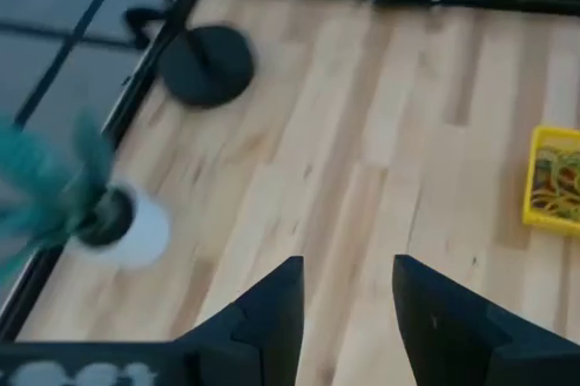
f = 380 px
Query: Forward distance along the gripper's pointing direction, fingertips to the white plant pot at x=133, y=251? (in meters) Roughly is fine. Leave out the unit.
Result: 0.31
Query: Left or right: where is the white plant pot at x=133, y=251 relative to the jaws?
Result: left
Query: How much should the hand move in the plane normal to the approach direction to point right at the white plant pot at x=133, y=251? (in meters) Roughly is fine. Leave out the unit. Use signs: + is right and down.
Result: (-0.23, 0.15)
